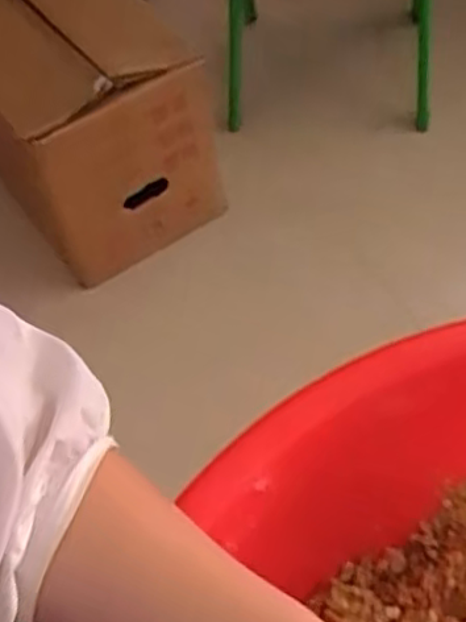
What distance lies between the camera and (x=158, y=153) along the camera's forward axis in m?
1.382

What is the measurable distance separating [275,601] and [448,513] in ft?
0.793

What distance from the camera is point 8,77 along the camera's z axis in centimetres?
132.6

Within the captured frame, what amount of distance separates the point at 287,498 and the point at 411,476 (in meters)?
0.106

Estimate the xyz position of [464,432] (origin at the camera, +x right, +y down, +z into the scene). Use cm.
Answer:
(15.4, 8.1, 52.8)

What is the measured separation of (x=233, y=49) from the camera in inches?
72.30

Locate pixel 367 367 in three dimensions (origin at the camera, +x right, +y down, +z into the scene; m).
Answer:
(0.081, 0.034, 0.479)

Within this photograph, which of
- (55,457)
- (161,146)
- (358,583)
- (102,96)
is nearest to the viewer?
(55,457)

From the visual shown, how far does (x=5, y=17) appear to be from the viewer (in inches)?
56.47

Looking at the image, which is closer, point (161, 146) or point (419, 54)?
point (161, 146)

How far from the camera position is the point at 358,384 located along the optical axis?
0.476 metres

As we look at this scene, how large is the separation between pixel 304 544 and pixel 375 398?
0.106 metres

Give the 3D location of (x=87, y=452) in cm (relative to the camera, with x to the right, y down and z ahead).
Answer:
(-7.3, 7.1, 40.5)

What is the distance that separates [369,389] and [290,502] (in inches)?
3.29

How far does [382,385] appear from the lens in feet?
1.592

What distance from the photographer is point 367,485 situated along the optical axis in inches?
20.37

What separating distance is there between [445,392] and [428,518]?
124 mm

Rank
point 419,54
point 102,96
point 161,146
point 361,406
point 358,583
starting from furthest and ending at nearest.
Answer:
point 419,54, point 161,146, point 102,96, point 358,583, point 361,406

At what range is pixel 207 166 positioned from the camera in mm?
1401

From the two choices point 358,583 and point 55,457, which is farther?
point 358,583

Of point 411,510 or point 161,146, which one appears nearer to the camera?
point 411,510

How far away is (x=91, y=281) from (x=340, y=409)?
1.057 metres

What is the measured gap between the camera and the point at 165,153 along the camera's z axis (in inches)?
54.39
